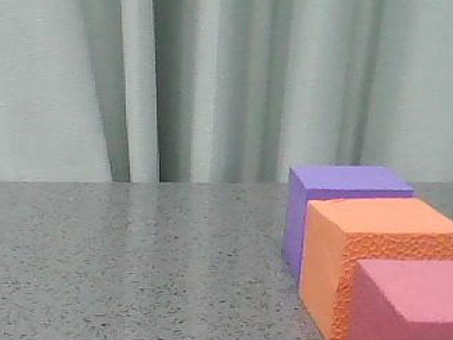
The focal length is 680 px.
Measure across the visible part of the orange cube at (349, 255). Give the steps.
Actual size ≈ 8.1 cm
Edges: (299, 291), (425, 203)
Size in pixels = √((425 - 299)² + (291 - 203)²) = 154 px
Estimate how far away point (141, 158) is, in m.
0.651
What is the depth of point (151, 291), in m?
0.409
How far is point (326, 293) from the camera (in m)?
0.352
